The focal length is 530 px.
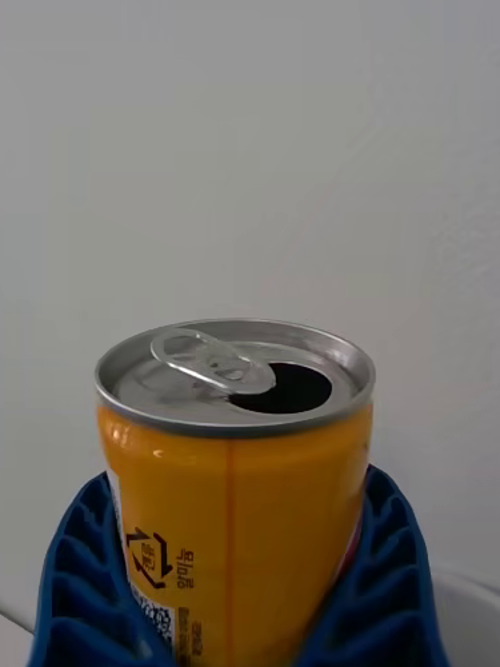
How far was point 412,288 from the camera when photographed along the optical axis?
0.642 ft

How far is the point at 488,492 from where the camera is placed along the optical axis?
0.216m

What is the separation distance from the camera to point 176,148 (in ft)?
0.717

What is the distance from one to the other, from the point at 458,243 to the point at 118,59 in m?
0.159

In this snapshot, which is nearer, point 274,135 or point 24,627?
point 274,135

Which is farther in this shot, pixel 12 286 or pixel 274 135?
pixel 12 286

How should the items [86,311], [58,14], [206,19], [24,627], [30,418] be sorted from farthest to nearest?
[24,627] > [30,418] > [86,311] > [58,14] > [206,19]

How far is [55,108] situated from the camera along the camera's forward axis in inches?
9.63

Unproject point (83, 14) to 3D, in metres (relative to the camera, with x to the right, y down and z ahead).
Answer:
(-0.073, -0.140, 0.216)

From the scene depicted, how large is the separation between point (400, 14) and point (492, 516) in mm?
194

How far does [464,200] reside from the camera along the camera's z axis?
0.176m

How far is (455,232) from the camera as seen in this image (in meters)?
0.181

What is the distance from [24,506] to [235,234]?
0.319 m

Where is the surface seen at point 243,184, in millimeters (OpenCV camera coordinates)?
(-3, -61, 212)

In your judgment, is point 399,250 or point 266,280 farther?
point 266,280

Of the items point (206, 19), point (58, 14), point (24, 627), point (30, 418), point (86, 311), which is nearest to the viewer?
point (206, 19)

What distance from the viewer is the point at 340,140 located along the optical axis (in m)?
0.187

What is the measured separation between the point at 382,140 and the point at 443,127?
2.1cm

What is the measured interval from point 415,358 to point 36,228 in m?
0.210

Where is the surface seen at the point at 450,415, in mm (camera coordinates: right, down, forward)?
(79, 32, 210)

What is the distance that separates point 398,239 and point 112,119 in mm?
138

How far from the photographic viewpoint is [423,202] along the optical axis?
18.2cm

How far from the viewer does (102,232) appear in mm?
259
